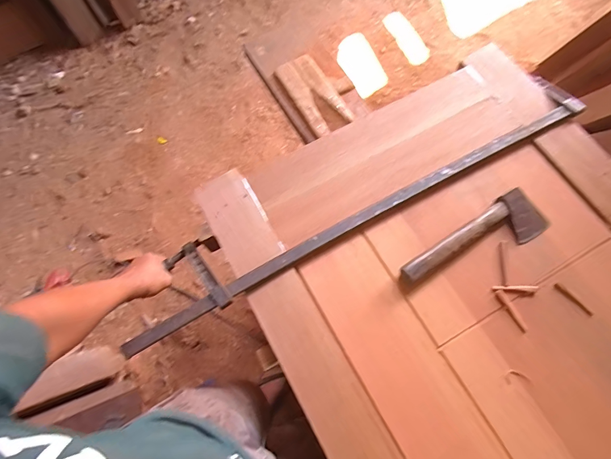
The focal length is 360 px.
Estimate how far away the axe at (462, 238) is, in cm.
72.9
